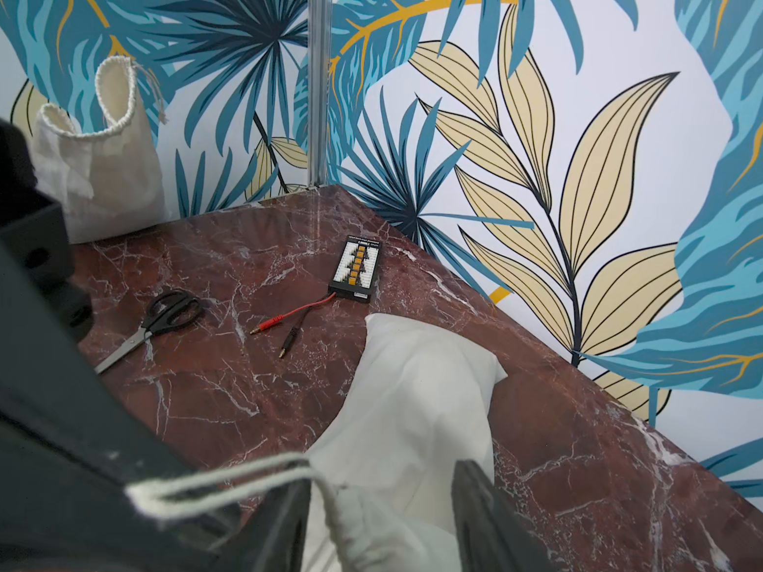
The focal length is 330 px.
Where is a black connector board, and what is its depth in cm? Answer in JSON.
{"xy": [354, 275], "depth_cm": 53.4}
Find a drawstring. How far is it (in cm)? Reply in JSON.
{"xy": [161, 108], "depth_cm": 55.7}
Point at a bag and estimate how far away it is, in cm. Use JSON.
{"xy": [96, 169], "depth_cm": 36.4}
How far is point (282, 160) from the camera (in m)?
0.761
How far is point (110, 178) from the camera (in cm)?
38.9
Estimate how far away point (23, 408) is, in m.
0.053
